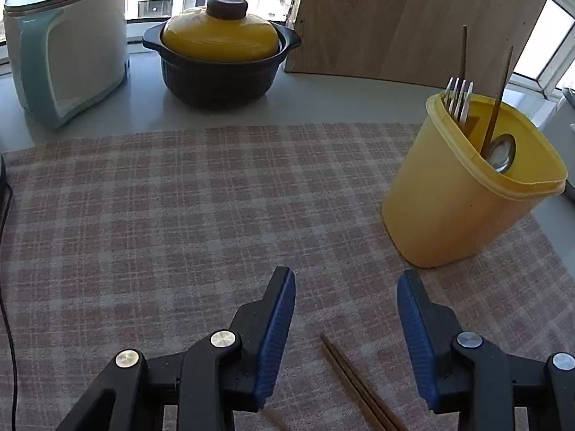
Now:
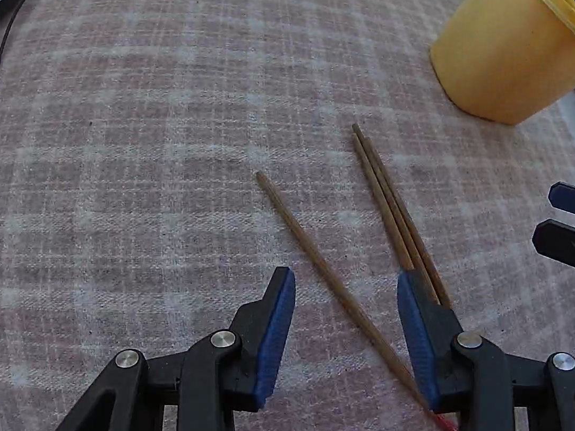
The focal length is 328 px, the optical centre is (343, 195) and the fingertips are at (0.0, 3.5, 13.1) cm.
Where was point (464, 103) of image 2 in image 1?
[422, 260]
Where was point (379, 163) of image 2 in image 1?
[347, 362]
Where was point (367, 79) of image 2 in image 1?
[325, 276]
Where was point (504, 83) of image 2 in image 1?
[455, 237]
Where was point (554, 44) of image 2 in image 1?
[492, 210]
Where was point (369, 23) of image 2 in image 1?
[318, 202]
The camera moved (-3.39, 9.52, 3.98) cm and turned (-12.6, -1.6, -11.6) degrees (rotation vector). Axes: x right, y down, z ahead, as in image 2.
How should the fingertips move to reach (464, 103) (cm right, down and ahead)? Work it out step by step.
In image 1: (422, 260)
Lens distortion: too large to triangulate
Estimated depth ~ 27.5 cm
Right of the camera ~ 11.0 cm
Down from the camera ~ -8.3 cm
From the fingertips = (right, down, depth) - fingertips = (11.0, -8.3, 27.5) - (0.0, 3.5, 13.1) = (11.0, -11.8, 14.4) cm
Between the fingers? no
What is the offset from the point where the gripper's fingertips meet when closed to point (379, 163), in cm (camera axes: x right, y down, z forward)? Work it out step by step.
In image 1: (347, 362)
Lens distortion: too large to triangulate
Estimated depth ~ 21.1 cm
Right of the camera = (x - centre x) * depth / focal length = (379 - 343) * 21.1 / 328 = 2.3 cm
Down from the camera = (y - centre y) * depth / focal length = (163 - 195) * 21.1 / 328 = -2.1 cm
From the fingertips = (right, down, depth) - fingertips = (2.3, -2.1, 21.1) - (0.0, 3.5, 13.1) = (2.3, -5.6, 8.0) cm
Between the fingers? no
